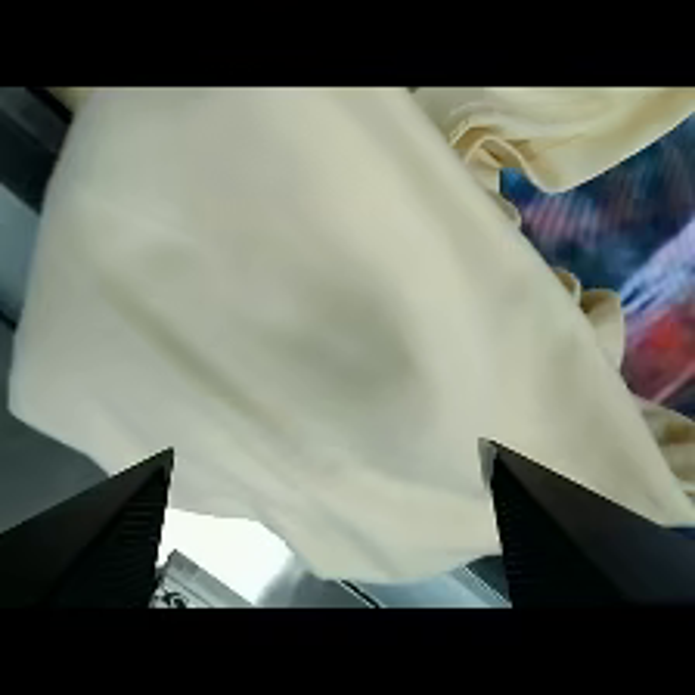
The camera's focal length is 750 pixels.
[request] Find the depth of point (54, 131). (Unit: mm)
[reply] About 245 mm.
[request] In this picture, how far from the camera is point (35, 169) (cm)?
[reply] About 25.0 cm.
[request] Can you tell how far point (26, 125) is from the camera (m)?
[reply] About 0.244 m.
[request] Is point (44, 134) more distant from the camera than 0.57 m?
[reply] No.
